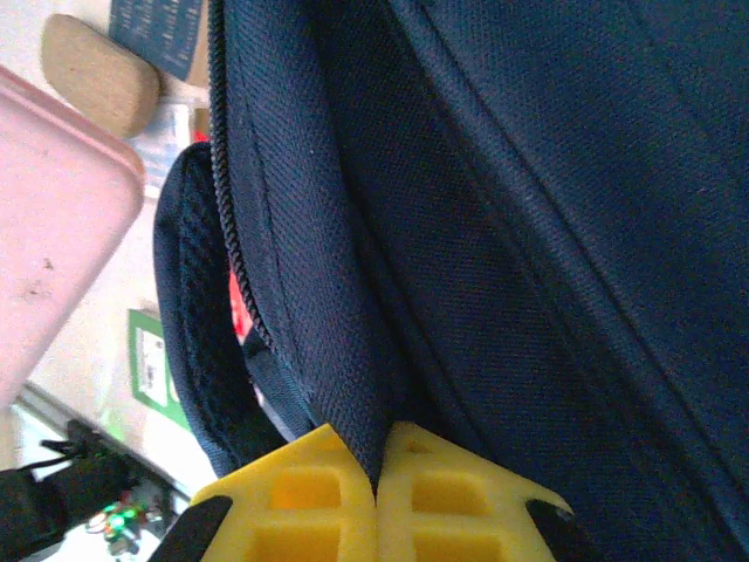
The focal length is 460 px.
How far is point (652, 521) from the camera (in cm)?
9.6
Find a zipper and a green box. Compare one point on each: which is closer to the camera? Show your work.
Zipper: pixel (217, 52), depth ≈ 7.3 cm
Green box: pixel (152, 383), depth ≈ 41.3 cm
Compare the depths: 7.3 < 41.3
Closer: zipper
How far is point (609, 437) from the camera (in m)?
0.10
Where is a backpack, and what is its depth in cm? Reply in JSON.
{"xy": [472, 205], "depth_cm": 9.5}
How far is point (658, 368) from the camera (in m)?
0.09
